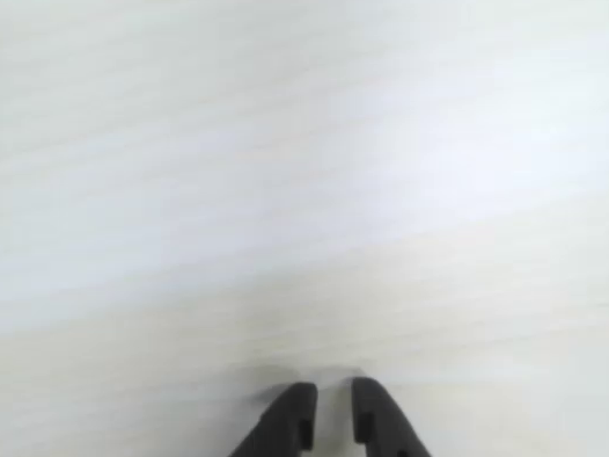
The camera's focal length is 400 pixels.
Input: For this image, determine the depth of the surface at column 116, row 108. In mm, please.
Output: approx. 129 millimetres
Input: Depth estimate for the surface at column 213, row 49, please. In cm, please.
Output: approx. 13.1 centimetres
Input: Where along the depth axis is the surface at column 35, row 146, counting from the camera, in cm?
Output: approx. 12.8 centimetres
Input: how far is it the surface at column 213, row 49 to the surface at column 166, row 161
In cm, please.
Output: approx. 3.8 centimetres
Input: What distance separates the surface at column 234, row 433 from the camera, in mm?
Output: approx. 118 millimetres
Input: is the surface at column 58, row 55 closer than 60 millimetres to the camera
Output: no
